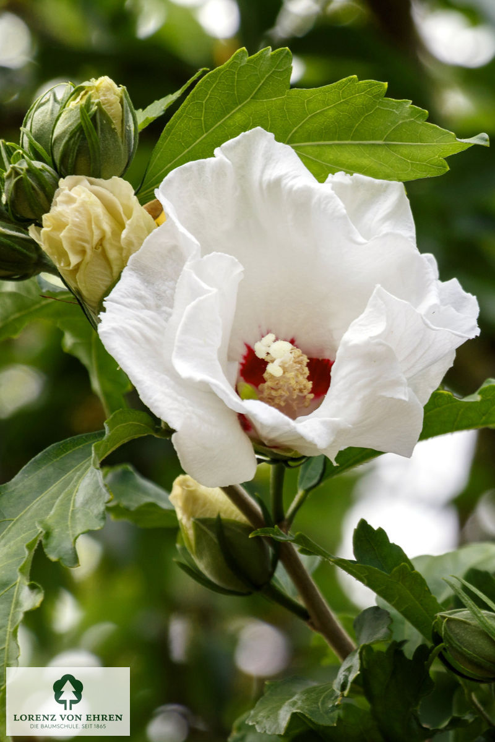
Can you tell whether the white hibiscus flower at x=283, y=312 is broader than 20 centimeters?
nope
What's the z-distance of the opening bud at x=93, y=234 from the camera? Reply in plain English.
Its depth is about 29.1 centimeters.
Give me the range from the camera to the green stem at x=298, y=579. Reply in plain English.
About 33.5 centimeters from the camera.
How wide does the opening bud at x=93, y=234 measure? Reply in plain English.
2.6 centimeters
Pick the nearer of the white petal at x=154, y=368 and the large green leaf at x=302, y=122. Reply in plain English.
Pretty sure it's the white petal.
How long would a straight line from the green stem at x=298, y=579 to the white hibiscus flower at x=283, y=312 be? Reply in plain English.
Estimated: 7.4 centimeters.
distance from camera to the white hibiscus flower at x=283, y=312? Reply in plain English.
Around 31.0 centimeters.
